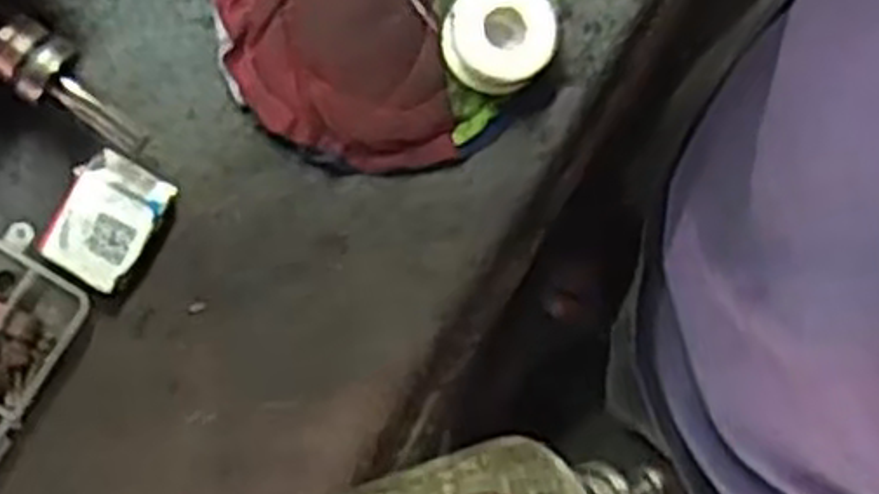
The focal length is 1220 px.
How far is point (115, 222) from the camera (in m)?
0.597
